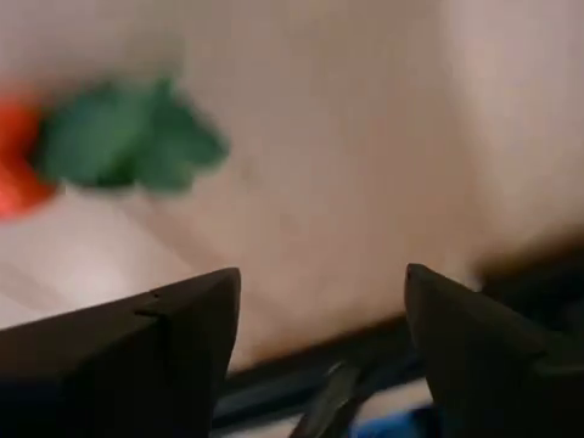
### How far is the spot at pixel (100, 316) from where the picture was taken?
6.0cm.

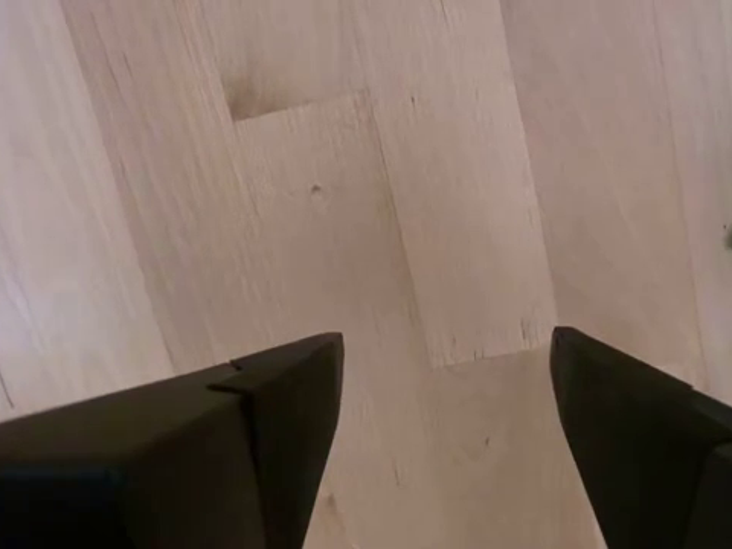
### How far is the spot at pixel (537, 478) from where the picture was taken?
17.8cm.

